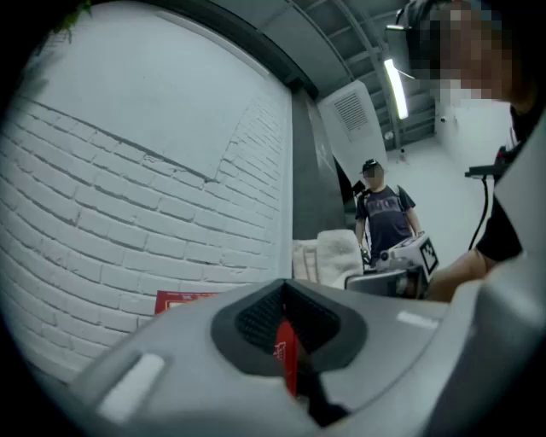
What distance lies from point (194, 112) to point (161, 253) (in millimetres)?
624

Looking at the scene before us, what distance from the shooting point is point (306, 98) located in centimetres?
119.0

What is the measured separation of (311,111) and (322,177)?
3.155ft

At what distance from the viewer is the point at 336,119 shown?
5.216 ft

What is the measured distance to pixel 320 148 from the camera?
2.792 feet

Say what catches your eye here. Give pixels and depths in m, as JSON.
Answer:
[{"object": "cloth", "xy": [328, 255], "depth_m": 0.156}]

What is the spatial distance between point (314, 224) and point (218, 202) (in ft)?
1.47

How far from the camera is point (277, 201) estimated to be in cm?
73.1

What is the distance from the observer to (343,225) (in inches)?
30.47

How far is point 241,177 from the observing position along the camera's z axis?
23.12 inches

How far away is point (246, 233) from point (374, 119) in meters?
2.38

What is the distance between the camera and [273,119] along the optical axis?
0.92 metres

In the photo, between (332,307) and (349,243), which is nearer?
(332,307)

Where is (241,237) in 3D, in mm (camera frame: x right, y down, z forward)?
(-146, 88, 517)

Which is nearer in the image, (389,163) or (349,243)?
(349,243)

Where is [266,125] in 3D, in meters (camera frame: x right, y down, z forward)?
(-0.071, -0.670, 0.832)

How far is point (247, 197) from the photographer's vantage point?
0.59 meters

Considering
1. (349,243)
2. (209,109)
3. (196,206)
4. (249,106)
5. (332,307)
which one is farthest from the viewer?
(249,106)
